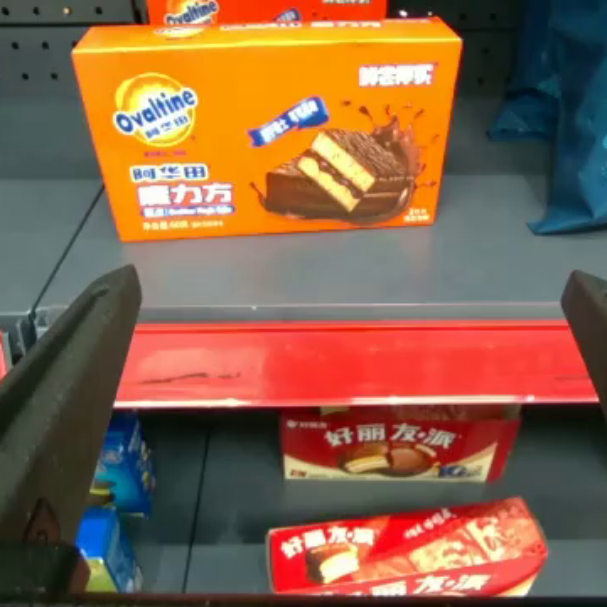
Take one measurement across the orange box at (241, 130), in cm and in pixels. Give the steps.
Real span ~ 17.7 cm
Edge pixels: (92, 134), (447, 125)
Span in pixels = sqrt((447 - 92)**2 + (134 - 125)**2) = 355 px
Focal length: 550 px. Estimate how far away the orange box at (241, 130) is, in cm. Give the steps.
Distance from the camera = focal length * real span / span in pixels = 550 * 17.7 / 355 = 27.4 cm
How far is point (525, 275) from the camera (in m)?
0.28
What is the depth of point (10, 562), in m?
0.06
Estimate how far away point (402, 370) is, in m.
0.26
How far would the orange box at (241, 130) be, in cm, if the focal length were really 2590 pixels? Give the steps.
Distance from the camera = focal length * real span / span in pixels = 2590 * 17.7 / 355 = 129.1 cm
